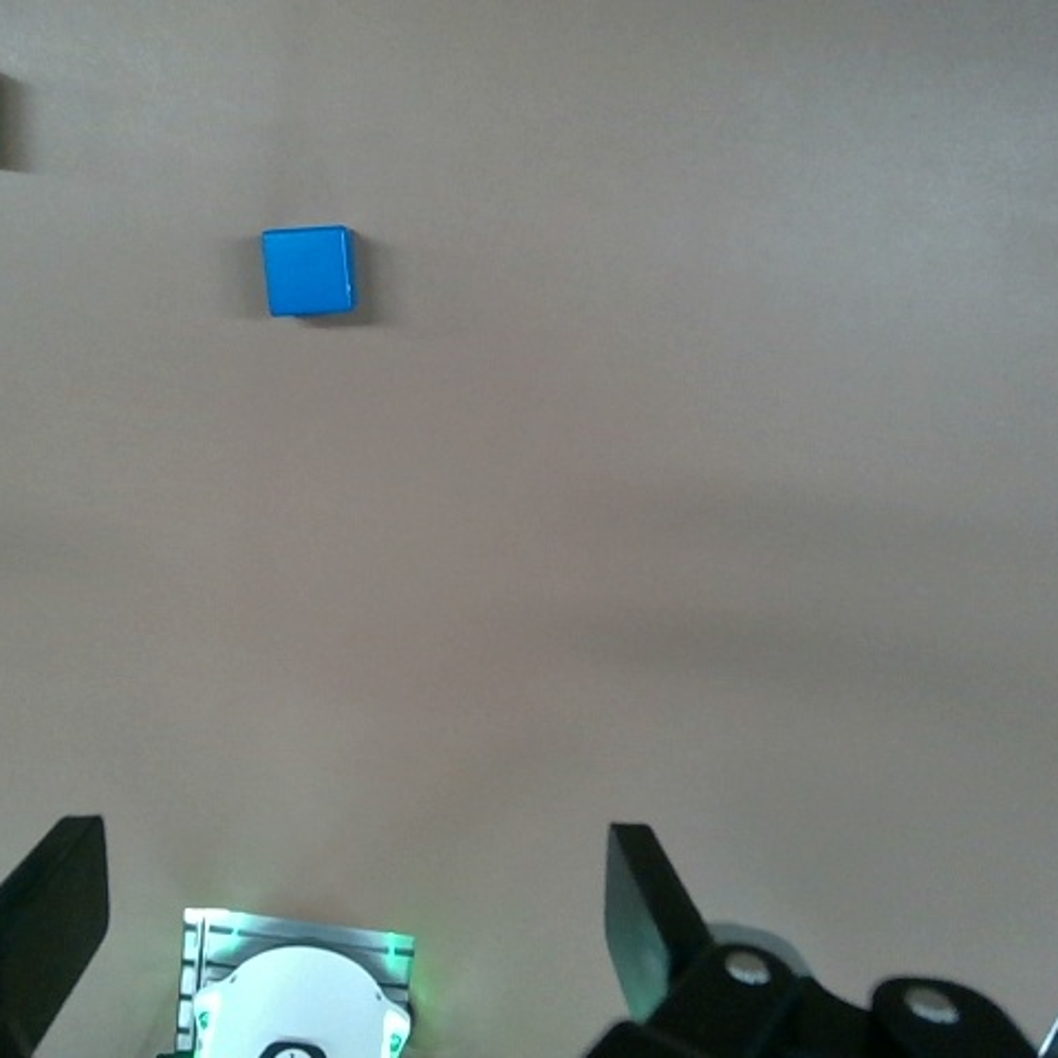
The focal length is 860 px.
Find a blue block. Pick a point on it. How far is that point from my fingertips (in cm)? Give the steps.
Where the fingertips would meet: at (366, 843), depth ~ 16.4 cm
Blue block: at (311, 281), depth ~ 51.0 cm
Forward = object depth - fingertip depth = 51.0 - 16.4 = 34.6 cm
Right of the fingertips ~ -5.5 cm
Down from the fingertips ~ -21.0 cm
Distance = sqrt(forward**2 + right**2 + down**2) = sqrt(34.6**2 + (-5.5)**2 + (-21.0)**2) = 40.8 cm
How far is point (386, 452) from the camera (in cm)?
58.8
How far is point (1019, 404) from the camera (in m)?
0.57
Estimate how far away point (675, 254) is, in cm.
54.6
